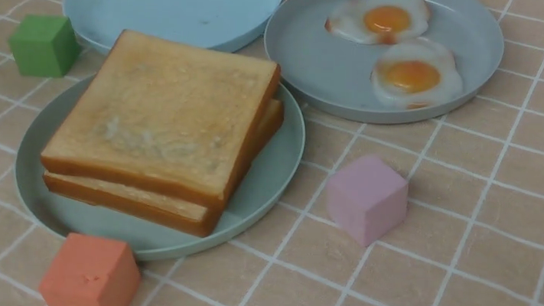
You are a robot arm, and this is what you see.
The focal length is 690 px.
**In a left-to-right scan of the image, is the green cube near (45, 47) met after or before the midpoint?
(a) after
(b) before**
b

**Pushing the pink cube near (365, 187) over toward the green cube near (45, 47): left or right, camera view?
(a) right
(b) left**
b

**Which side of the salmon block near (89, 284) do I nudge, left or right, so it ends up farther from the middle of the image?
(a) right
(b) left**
a

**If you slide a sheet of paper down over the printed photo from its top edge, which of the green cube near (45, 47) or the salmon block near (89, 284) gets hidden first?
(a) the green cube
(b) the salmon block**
a

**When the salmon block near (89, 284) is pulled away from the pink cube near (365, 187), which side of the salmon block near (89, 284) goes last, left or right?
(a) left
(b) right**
b

